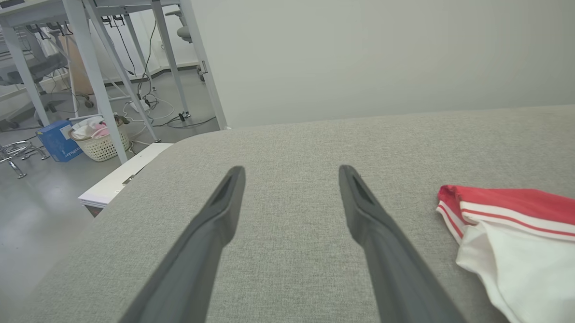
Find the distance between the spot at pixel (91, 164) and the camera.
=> 129.7 cm
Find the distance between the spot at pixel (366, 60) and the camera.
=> 60.1 cm
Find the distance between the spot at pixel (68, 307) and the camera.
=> 21.5 cm
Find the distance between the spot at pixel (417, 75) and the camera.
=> 60.5 cm
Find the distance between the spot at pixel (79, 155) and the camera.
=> 142.9 cm
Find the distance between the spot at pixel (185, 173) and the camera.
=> 37.3 cm
